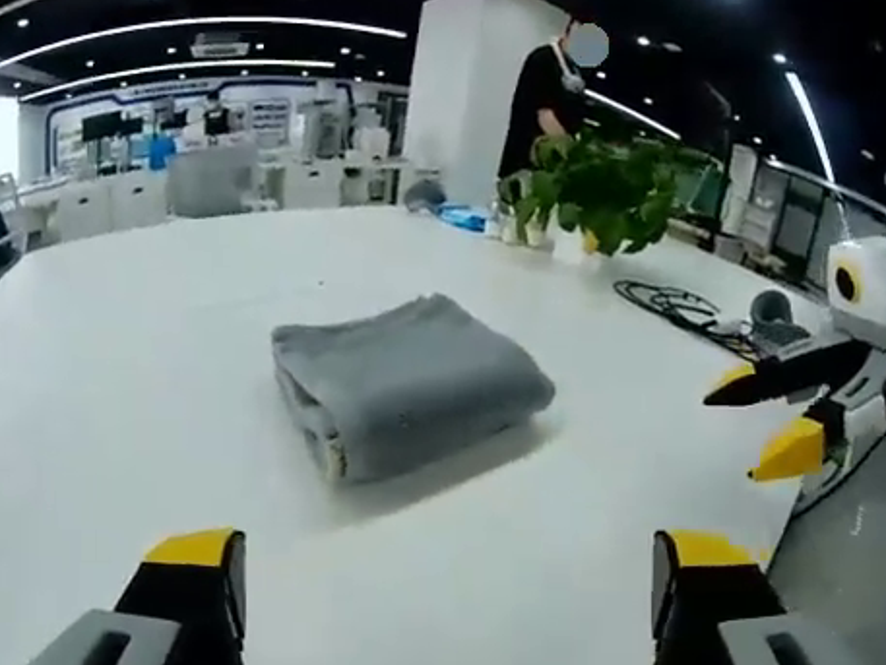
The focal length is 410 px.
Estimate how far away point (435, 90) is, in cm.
311.2
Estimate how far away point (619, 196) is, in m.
0.691
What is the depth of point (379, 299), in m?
0.532
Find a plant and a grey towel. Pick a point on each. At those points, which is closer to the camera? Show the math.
Plant: at (611, 192), depth ≈ 69.6 cm
Grey towel: at (392, 390), depth ≈ 26.2 cm
Compare the depths: 26.2 < 69.6
Closer to the camera: grey towel
